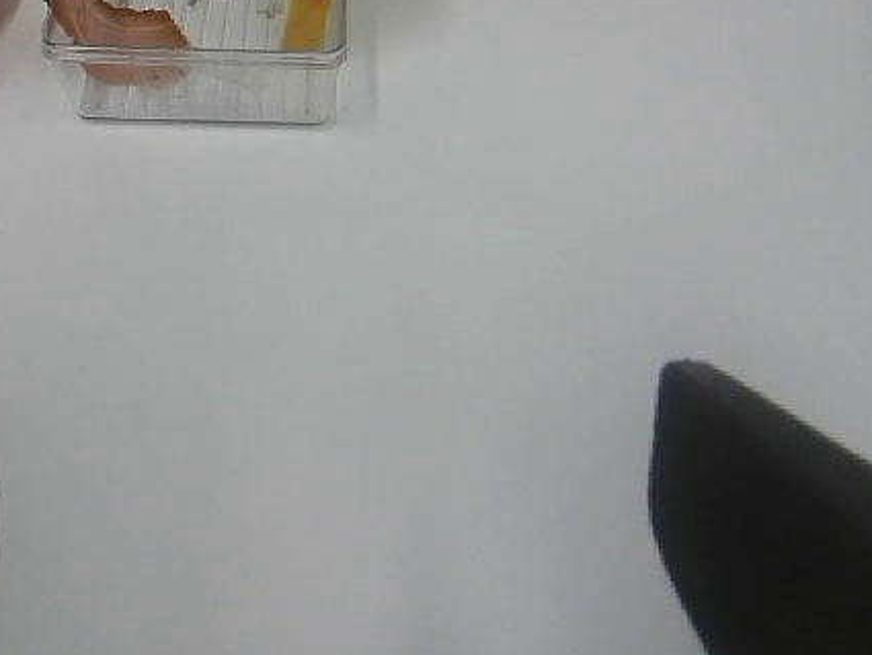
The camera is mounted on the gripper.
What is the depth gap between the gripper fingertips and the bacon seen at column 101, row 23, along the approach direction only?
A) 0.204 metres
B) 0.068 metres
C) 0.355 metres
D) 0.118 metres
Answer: C
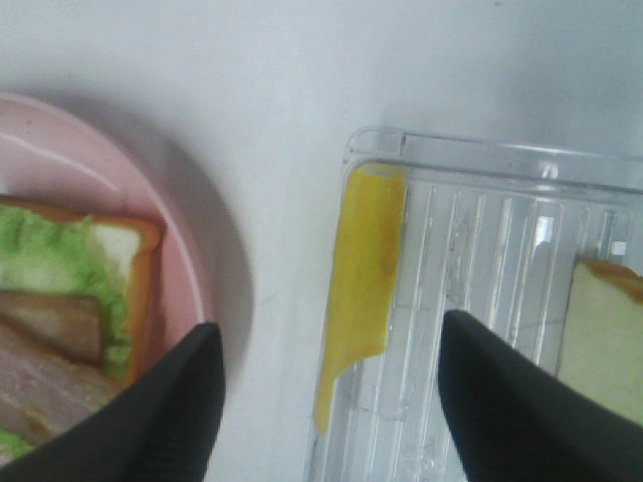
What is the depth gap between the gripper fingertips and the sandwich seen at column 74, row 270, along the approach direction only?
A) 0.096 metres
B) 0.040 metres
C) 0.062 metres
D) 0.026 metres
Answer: A
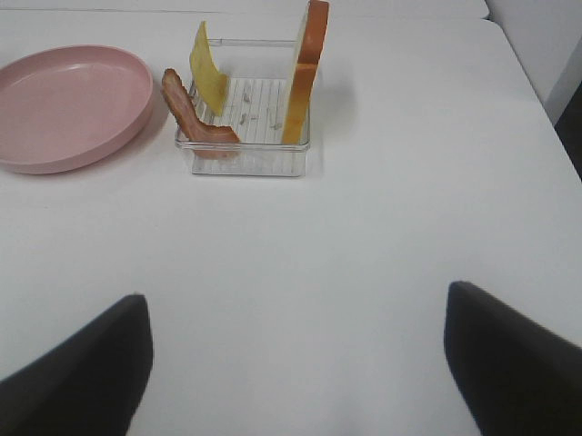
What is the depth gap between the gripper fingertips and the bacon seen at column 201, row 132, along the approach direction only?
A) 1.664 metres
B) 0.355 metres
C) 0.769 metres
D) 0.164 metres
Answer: B
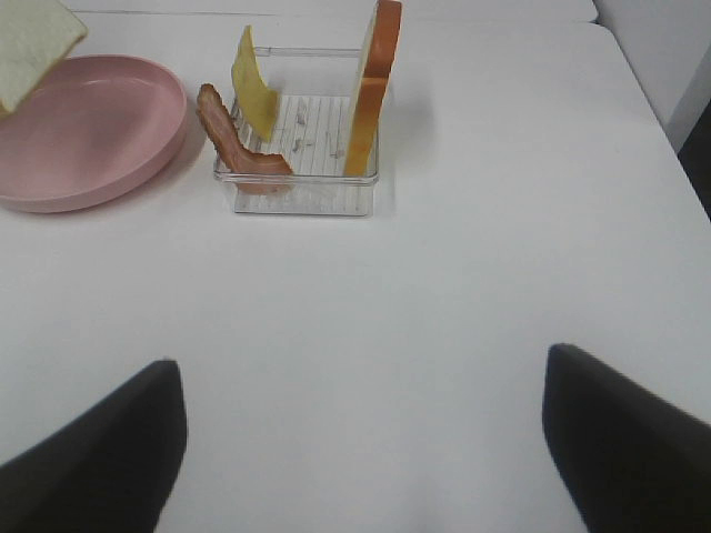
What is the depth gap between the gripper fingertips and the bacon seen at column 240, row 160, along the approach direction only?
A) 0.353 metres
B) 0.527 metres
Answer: A
